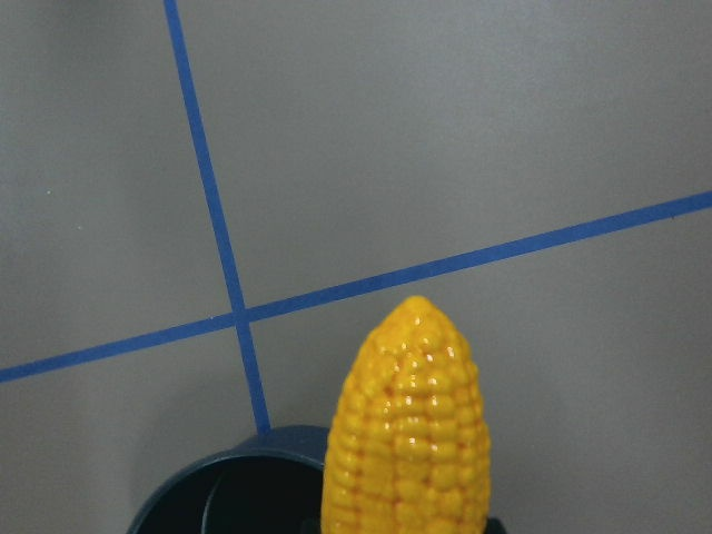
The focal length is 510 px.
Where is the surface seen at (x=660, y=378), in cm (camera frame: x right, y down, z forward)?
(19.0, 7.1, 32.0)

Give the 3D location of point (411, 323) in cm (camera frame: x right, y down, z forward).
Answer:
(1.6, 1.7, 14.8)

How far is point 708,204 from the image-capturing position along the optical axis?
0.322 metres

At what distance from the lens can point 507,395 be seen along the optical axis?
33.4cm

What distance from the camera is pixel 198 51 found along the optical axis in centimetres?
38.9

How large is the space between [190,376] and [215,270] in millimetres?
78

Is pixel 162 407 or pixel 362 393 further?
pixel 162 407

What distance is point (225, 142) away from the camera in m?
0.380

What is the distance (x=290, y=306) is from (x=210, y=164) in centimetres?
12.2

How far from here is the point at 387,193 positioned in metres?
0.356

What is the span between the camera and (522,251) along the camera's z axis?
339 millimetres

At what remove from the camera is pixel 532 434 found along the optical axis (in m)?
0.329

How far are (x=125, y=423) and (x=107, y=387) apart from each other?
3.0 centimetres

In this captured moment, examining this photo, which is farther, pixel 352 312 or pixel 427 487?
pixel 352 312

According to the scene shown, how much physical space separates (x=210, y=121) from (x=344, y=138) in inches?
4.06

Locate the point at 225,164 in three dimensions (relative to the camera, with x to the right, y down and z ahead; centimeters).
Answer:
(-9.7, -7.5, 37.8)

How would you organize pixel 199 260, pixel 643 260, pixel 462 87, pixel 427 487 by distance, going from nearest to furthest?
pixel 427 487 < pixel 643 260 < pixel 462 87 < pixel 199 260

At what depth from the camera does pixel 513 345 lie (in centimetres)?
33.5

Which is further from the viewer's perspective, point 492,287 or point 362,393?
point 492,287

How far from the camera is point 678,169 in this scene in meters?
0.326

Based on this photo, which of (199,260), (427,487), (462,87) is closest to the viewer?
(427,487)

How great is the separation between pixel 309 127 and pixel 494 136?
0.129m

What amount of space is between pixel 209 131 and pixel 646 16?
31.1 centimetres
